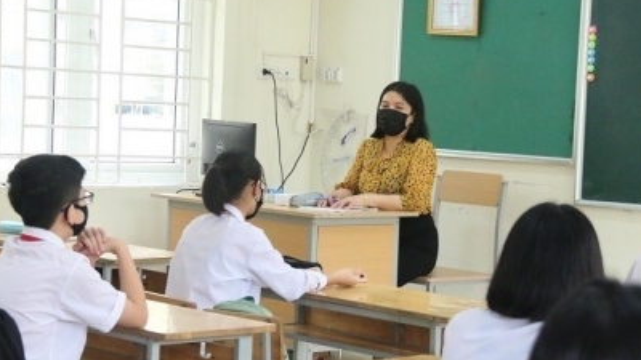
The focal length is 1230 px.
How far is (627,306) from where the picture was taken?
1337 millimetres

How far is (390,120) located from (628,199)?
136 centimetres

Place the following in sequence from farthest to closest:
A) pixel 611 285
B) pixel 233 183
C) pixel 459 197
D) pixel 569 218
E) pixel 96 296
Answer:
pixel 459 197
pixel 233 183
pixel 96 296
pixel 569 218
pixel 611 285

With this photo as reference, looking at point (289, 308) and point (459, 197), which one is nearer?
point (289, 308)

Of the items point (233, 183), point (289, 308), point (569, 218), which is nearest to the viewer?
point (569, 218)

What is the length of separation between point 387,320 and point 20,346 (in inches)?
65.1

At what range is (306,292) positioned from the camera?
4.32 meters

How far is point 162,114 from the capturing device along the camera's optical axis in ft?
25.3

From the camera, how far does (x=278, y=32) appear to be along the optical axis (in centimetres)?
798

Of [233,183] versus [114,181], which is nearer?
[233,183]

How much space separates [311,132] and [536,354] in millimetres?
6904

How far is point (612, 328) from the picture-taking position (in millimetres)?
1305

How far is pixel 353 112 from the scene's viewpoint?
7967mm

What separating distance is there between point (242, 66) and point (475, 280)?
7.37 feet

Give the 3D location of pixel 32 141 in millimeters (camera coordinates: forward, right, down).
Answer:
(7106, -1662, -222)

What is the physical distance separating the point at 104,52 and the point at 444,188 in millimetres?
2179

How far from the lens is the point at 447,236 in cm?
743

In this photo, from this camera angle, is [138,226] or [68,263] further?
[138,226]

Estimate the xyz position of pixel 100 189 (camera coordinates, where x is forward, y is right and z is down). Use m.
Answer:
(7.21, -1.29, 0.06)

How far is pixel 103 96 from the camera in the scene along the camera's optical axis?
7367 millimetres

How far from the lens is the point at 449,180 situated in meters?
7.20

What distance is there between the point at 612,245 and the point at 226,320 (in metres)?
3.55

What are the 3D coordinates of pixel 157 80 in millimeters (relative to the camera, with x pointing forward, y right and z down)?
(7656, -1014, -619)
